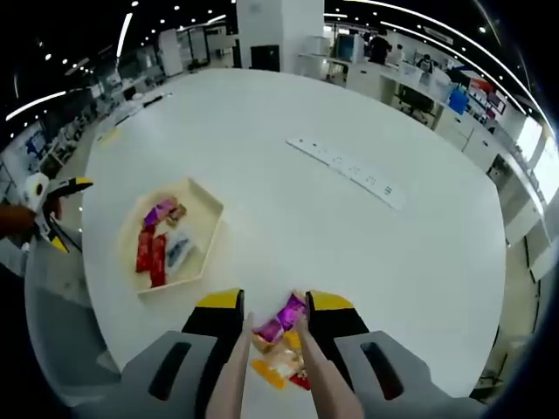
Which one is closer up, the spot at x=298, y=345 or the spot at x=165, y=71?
the spot at x=298, y=345
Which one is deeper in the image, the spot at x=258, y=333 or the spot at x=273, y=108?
the spot at x=273, y=108
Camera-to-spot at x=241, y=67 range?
255.2 cm
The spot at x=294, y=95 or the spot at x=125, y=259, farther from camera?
the spot at x=294, y=95
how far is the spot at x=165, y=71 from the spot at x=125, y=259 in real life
665.6 cm
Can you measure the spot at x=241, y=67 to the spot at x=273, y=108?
305.6 cm
